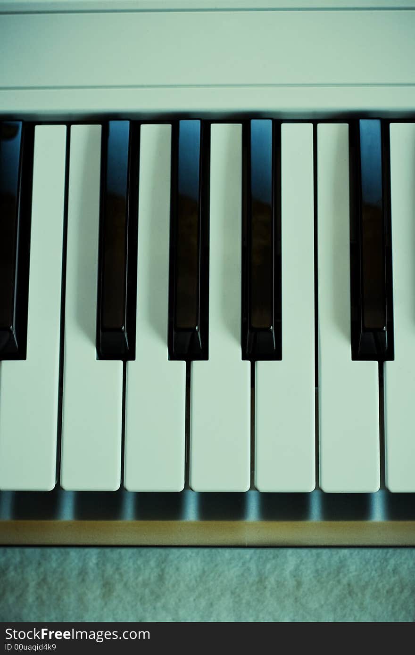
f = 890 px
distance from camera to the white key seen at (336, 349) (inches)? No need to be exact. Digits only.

13

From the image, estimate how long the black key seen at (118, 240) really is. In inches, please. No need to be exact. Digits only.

4

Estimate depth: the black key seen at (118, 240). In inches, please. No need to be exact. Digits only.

13

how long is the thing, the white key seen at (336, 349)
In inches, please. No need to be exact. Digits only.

5

